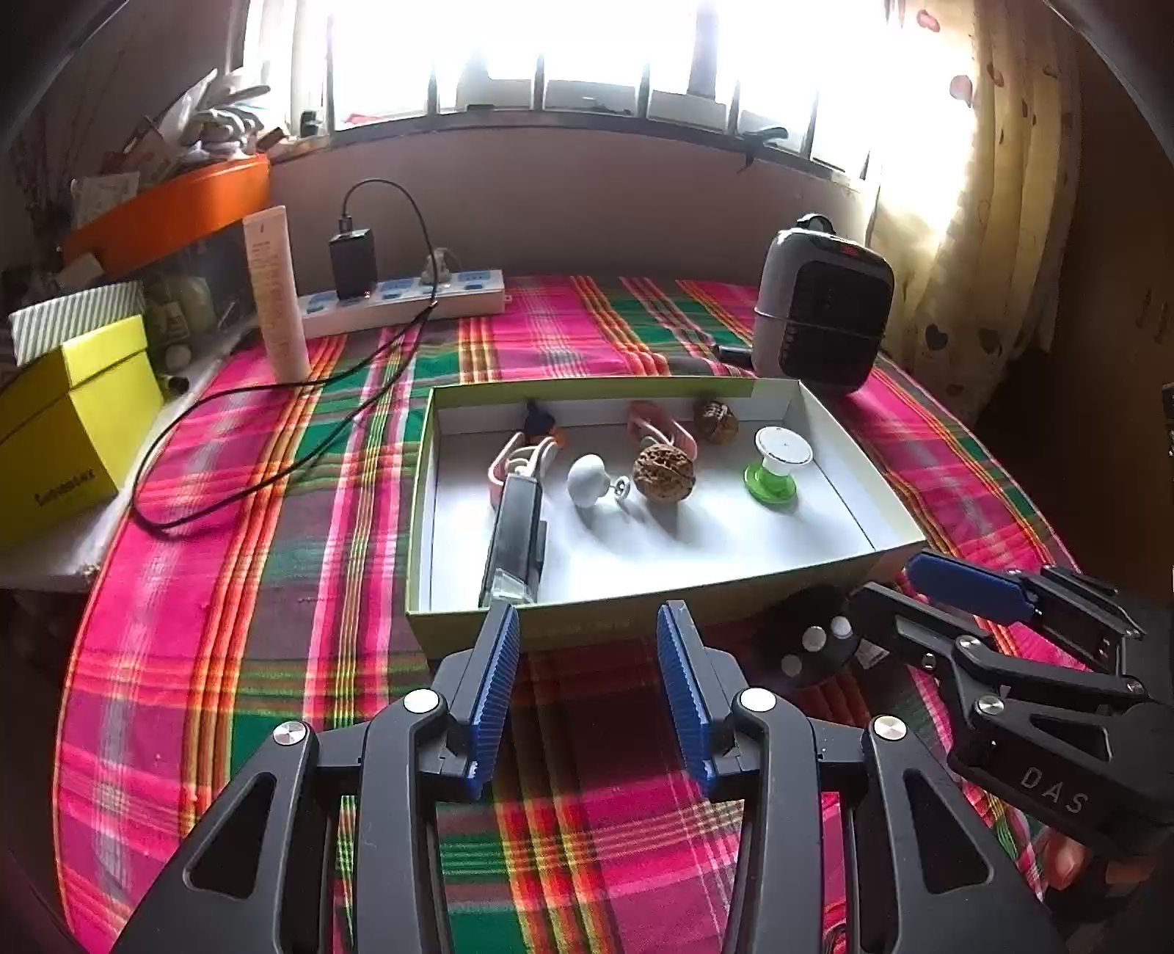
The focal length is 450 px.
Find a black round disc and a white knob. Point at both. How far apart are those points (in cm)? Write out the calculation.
Black round disc: at (808, 639), depth: about 15.7 cm
White knob: at (588, 478), depth: about 21.3 cm
Difference in the image plane: about 10.8 cm
Depth difference = 21.3 - 15.7 = 5.6 cm
Straight-line distance = sqrt(difference in the image plane^2 + depth difference^2) = sqrt(10.8^2 + 5.6^2) = 12.2 cm
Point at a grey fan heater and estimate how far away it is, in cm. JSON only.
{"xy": [822, 316], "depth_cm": 29.0}
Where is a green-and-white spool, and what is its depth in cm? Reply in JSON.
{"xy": [775, 467], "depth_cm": 23.3}
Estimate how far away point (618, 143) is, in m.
0.457
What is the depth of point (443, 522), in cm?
21.3
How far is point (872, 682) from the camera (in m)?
0.166
